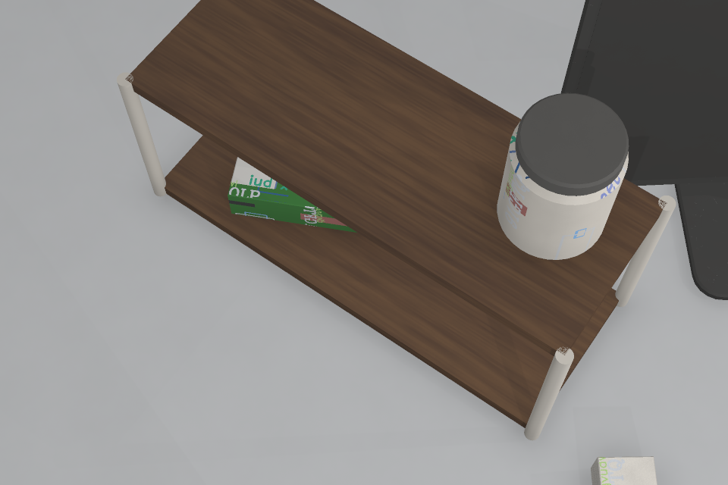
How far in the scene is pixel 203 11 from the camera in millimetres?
1003

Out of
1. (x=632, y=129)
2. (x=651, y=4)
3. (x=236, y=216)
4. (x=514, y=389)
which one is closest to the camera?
(x=651, y=4)

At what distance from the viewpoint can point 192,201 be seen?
3.684 ft

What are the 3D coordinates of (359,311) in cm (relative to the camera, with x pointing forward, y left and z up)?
(107.1, 0.4, -6.3)

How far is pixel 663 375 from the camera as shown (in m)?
1.06

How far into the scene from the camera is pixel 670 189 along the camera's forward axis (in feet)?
3.75

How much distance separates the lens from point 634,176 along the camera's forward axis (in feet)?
3.39

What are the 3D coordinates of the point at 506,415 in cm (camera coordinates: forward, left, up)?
(103.9, -12.6, -15.4)

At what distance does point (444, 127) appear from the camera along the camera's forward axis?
0.95m

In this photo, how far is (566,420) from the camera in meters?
1.04

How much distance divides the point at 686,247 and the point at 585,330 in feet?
0.45

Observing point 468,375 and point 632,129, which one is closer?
point 632,129

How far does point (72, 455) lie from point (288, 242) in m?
0.27

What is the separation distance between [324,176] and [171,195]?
25.9cm

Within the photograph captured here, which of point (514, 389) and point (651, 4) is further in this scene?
point (514, 389)

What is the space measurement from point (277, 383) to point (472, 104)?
30.7 centimetres

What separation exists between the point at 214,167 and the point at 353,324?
21.0 cm

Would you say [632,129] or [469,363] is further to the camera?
[469,363]

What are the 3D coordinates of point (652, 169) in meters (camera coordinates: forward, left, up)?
(1.023, -0.252, 0.064)

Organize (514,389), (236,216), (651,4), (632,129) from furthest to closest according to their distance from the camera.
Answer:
(236,216)
(514,389)
(632,129)
(651,4)

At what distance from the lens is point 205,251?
1.11m

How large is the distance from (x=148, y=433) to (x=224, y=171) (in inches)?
10.45

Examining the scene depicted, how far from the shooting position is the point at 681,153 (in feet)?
3.28
